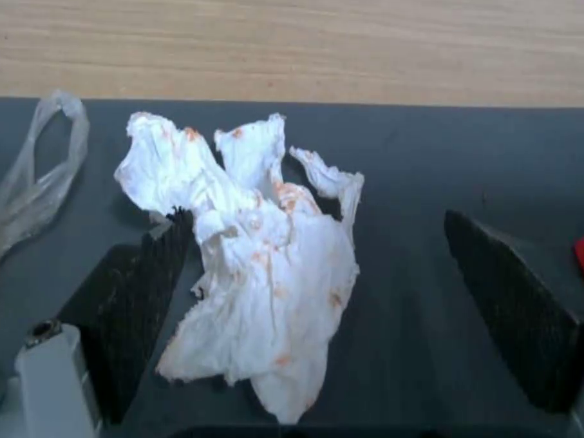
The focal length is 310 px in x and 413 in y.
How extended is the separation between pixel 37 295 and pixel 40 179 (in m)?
0.04

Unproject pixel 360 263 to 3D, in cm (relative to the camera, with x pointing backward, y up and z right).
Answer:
(-13.9, -1.5, 3.1)

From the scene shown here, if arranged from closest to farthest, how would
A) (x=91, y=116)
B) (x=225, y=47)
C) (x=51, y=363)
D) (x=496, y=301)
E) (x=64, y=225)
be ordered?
1. (x=51, y=363)
2. (x=496, y=301)
3. (x=64, y=225)
4. (x=91, y=116)
5. (x=225, y=47)

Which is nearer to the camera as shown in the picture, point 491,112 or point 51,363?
point 51,363

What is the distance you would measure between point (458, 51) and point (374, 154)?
0.505 ft

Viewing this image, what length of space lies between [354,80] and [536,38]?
0.777 ft

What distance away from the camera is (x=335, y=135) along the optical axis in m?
0.18

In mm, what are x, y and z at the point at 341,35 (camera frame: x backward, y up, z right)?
(-245, 108, 39)

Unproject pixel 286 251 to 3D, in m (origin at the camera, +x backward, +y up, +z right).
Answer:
(-0.109, -0.008, -0.002)

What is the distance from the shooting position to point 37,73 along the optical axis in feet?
0.54

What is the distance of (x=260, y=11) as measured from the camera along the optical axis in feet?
0.79

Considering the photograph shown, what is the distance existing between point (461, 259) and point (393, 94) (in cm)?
12.5

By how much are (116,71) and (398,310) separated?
17.6cm

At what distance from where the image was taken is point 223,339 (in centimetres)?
9.8

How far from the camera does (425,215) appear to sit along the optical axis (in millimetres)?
161

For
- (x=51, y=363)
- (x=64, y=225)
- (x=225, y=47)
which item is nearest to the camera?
(x=51, y=363)

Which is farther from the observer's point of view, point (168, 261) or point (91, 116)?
point (91, 116)

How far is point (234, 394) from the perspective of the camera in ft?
0.34

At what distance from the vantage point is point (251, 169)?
141 millimetres

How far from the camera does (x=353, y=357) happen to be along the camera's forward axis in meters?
0.12

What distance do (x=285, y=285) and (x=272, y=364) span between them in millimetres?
19

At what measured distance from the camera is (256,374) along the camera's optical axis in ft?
0.32

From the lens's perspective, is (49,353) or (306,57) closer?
(49,353)
